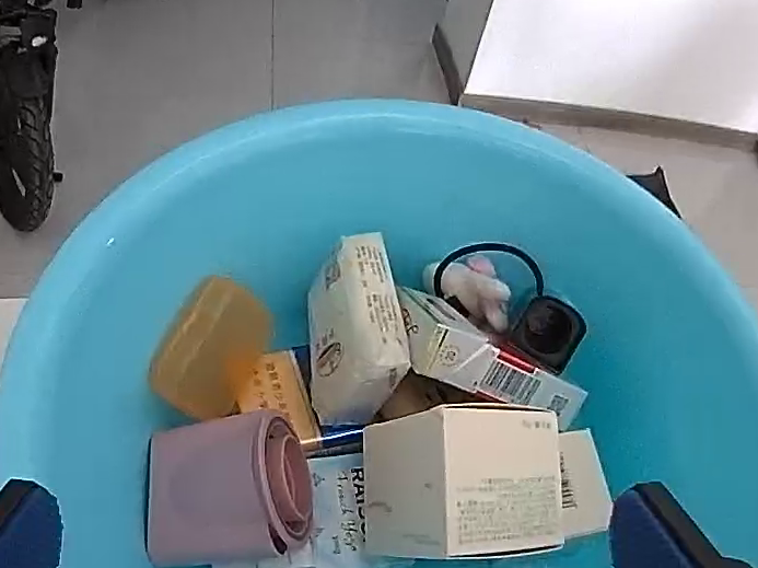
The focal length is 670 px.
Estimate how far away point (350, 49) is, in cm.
170.2
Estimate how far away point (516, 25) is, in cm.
140.2
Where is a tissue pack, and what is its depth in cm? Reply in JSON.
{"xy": [354, 324], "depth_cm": 28.1}
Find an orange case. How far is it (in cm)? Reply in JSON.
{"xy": [206, 345], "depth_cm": 28.0}
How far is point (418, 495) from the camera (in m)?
0.239
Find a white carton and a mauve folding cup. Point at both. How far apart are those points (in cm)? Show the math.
White carton: pixel (464, 484), depth ≈ 22.7 cm
Mauve folding cup: pixel (221, 499), depth ≈ 25.2 cm
Offset in the image plane ≈ 9.1 cm
Depth offset = 25.2 − 22.7 = 2.5 cm
Straight-line distance = √(offset in the image plane² + depth offset²) = √(9.1² + 2.5²) = 9.4 cm
